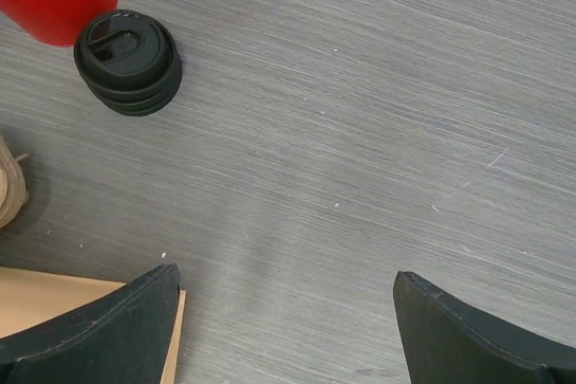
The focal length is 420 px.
the paper bag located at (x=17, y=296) horizontal side vs hand - left
the red cup left or right of hand - left
fingertip plane to the red cup - 286 mm
approach-axis distance from the gripper tips to the paper bag - 78 mm
